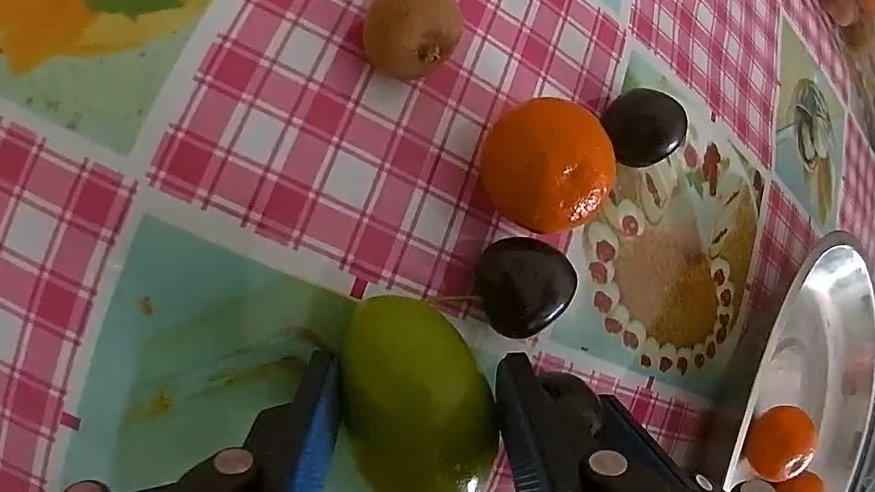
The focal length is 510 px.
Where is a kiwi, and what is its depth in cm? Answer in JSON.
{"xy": [411, 27], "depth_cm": 11.6}
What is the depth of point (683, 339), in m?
0.185
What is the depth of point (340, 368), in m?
0.118
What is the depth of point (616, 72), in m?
0.172
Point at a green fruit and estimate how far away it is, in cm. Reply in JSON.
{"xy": [421, 423], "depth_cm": 10.4}
